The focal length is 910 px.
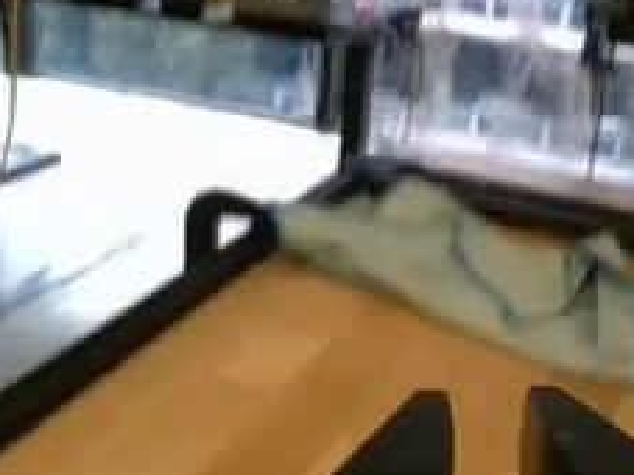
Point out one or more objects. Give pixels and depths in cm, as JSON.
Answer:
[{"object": "blue towel", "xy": [478, 272], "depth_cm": 67.0}]

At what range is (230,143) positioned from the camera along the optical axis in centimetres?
388.9

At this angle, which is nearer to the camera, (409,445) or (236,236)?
(409,445)

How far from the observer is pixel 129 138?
3916 mm

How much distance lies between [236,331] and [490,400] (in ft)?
0.57

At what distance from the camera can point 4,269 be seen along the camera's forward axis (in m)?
2.75

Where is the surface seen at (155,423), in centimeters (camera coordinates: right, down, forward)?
(-8.6, 10.0, 49.4)

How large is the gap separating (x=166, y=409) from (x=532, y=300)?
0.910ft

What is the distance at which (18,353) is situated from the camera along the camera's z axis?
2309 mm

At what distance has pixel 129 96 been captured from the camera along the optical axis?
4080mm

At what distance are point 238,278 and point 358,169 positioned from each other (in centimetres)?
21.3

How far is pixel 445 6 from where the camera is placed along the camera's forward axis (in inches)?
109.78

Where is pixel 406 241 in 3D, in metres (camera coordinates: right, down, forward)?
(0.071, 0.004, 0.708)

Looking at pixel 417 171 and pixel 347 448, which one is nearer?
pixel 347 448

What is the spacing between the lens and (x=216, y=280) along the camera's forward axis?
0.66 meters

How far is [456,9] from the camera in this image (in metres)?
2.77

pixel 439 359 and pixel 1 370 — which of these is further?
pixel 1 370

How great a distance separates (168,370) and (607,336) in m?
0.29
